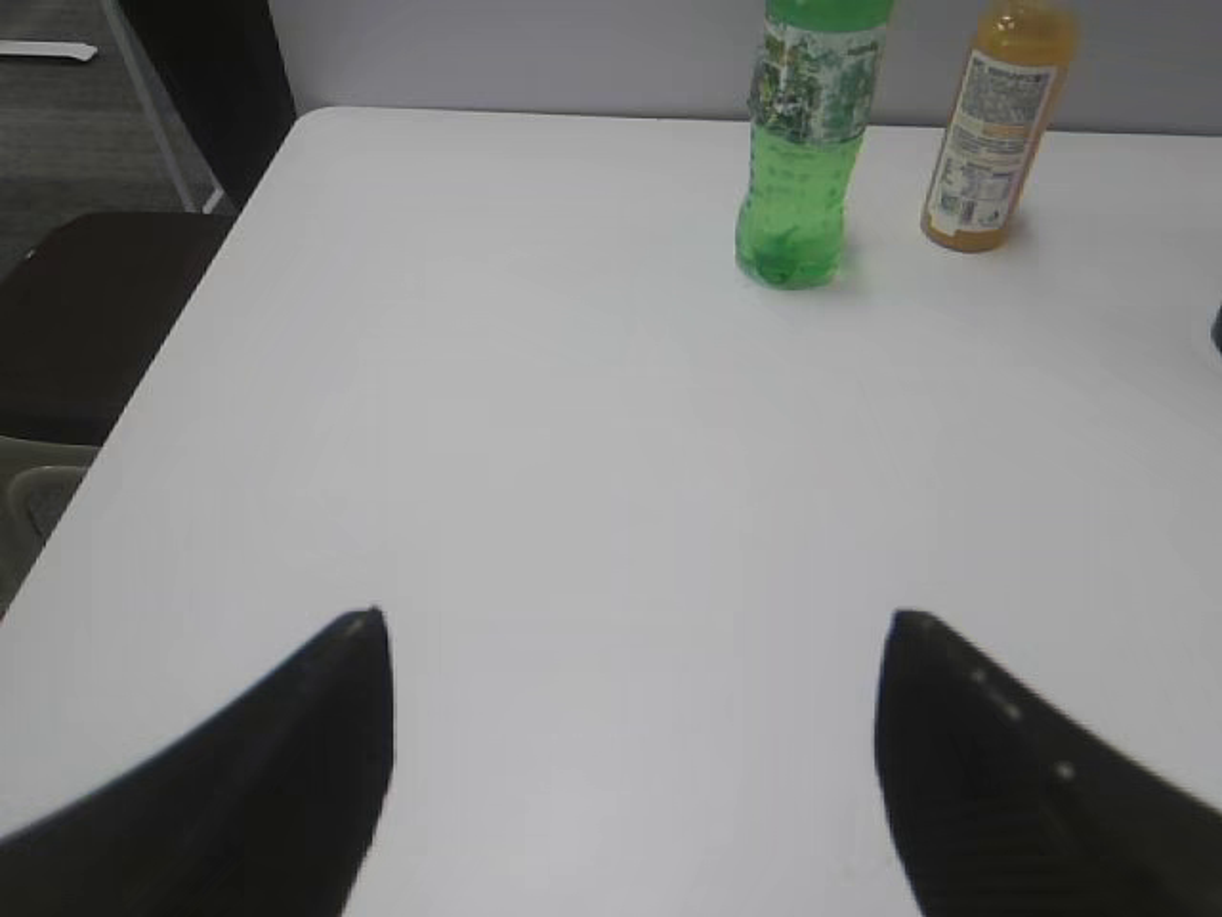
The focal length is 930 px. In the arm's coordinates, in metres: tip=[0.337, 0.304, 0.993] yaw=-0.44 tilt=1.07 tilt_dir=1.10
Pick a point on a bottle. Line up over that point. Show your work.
Bottle: pixel (821, 52)
Spot straight below the gripper: below the image
Error right in the image ≈ 0.100 m
Error up in the image ≈ 0.389 m
Image right, in the arm's axes = (cos(yaw), sin(yaw)) = (cos(-0.44), sin(-0.44)) = (0.905, -0.426)
Image up, in the arm's axes = (-sin(yaw), cos(yaw)) = (0.426, 0.905)
Move = error right × image right + error up × image up = 0.100 × (0.905, -0.426) + 0.389 × (0.426, 0.905) = (0.256, 0.309) m
Goal = tip + move = (0.337, 0.304) + (0.256, 0.309) = (0.593, 0.613) m
Length of the move = √(0.256² + 0.309²) = 0.401 m
Lined up before moving (within 0.02 m)? 0.401 ≥ 0.02, so no
